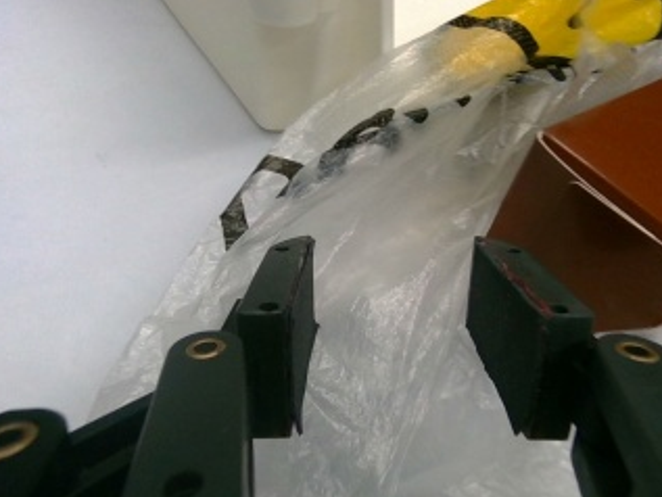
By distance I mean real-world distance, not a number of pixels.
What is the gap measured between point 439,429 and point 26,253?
0.13m

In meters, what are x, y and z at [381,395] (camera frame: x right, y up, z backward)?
(0.011, -0.033, -0.100)

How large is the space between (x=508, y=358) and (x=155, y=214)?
0.12 m

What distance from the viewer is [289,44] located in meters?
0.15

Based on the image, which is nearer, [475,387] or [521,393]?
[521,393]

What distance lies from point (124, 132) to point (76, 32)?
7.5 centimetres

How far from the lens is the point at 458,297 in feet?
0.39

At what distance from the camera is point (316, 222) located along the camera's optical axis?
137mm

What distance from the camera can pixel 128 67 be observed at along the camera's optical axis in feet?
0.65

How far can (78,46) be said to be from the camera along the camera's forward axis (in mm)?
202

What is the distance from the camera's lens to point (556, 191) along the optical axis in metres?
0.09

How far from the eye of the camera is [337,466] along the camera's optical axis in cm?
9.1

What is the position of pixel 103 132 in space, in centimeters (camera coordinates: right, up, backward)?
(-8.5, 4.3, -17.1)

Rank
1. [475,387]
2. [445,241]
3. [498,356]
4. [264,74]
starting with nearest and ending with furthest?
[498,356]
[475,387]
[445,241]
[264,74]

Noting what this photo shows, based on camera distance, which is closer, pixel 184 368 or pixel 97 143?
pixel 184 368

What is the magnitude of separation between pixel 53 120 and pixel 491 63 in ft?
0.51

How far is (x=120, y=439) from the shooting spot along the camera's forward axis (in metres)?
0.06

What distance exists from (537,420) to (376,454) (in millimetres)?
37

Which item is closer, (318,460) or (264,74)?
(318,460)

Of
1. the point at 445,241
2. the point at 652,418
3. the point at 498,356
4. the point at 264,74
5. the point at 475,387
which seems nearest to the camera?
the point at 652,418

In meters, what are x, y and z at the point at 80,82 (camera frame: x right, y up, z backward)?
(-0.102, 0.068, -0.187)

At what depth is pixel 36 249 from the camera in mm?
138
